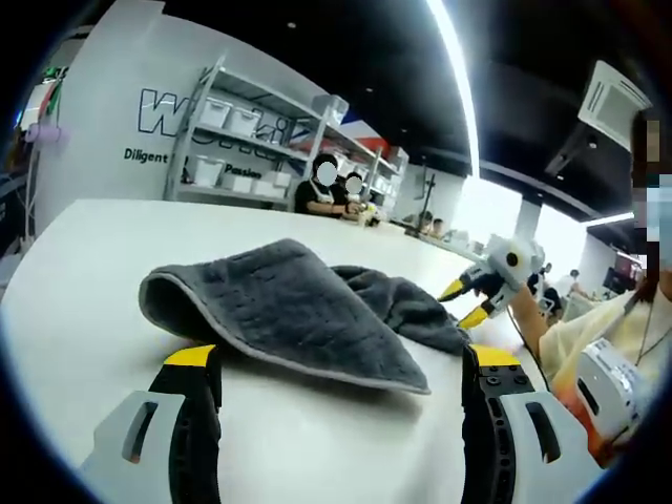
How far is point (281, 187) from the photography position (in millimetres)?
2473

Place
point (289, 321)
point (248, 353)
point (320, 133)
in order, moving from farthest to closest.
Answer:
point (320, 133)
point (289, 321)
point (248, 353)

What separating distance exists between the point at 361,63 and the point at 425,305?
319.7 cm

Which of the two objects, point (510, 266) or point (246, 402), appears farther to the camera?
point (510, 266)

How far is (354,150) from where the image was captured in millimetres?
3763

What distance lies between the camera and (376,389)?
0.194 metres

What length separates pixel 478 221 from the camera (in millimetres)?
5270

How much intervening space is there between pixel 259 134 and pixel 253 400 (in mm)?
3056

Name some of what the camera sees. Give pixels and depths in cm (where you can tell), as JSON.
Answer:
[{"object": "white table", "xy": [84, 274]}, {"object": "towel", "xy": [305, 315], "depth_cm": 20.4}]

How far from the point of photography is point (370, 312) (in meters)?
0.212

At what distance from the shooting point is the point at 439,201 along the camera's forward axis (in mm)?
5863

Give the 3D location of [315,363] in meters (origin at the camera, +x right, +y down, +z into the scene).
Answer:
(-0.022, 0.098, 0.179)

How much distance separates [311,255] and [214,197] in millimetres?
2614

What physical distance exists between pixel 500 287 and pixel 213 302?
40.2 cm

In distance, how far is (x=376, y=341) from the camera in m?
0.190

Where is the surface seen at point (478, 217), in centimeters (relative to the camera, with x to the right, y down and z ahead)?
(383.0, -95.7, 527.5)

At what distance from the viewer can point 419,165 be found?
5.846 meters

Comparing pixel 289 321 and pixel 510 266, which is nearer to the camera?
pixel 289 321
